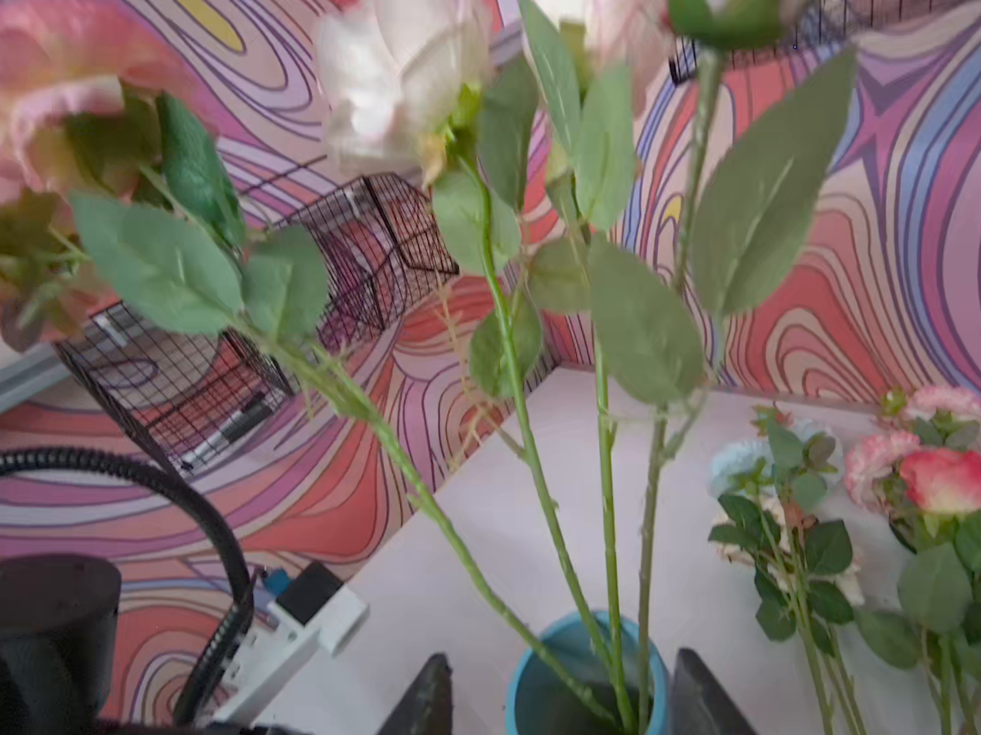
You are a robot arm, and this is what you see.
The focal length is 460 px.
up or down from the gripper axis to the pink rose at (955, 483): down
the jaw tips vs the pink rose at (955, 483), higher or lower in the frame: lower
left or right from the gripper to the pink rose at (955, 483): right
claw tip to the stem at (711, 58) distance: 15.1 centimetres
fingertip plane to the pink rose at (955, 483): 24.5 centimetres
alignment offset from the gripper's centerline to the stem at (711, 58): right by 4.1 centimetres, up by 11.2 centimetres
